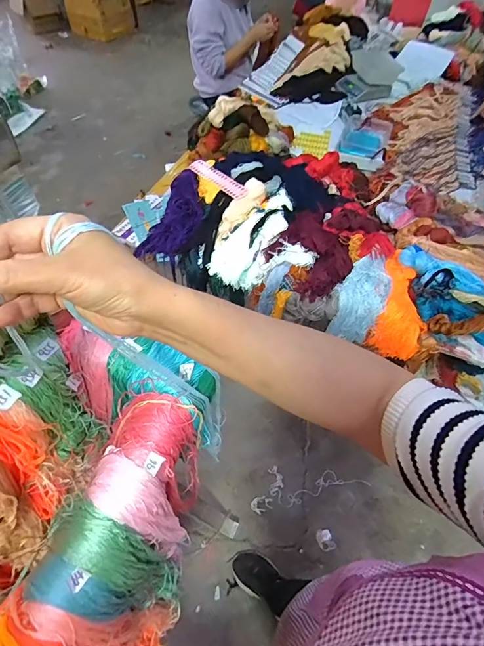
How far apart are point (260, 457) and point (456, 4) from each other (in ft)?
7.344

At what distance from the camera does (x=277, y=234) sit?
107.6cm

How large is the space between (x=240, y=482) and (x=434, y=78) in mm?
1835

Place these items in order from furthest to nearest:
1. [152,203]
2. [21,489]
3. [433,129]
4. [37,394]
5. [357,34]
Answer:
[357,34] > [433,129] > [152,203] > [21,489] > [37,394]

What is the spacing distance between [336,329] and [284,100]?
117.6cm

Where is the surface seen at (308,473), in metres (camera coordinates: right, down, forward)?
(0.233, 0.525, 1.320)

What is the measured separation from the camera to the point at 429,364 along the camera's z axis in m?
1.464

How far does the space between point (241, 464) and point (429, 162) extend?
4.118 feet

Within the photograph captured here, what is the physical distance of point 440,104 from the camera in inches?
60.93

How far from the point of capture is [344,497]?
1.258 m

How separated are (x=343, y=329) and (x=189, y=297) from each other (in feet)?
2.698

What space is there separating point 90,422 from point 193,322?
0.318m

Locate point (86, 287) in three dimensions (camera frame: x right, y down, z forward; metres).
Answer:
(-0.105, -0.024, 0.255)

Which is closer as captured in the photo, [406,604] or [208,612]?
[406,604]

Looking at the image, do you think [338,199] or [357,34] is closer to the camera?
[338,199]

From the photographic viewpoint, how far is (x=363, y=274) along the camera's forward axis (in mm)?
1016

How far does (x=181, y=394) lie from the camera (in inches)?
17.32

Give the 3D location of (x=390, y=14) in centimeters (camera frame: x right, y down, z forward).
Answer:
(77.8, -161.3, 197.4)

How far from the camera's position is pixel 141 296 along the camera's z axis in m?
0.267

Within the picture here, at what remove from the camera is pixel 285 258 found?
1055mm

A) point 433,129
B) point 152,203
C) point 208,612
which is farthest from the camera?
point 433,129

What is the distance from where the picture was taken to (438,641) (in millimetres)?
203

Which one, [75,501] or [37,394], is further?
[37,394]
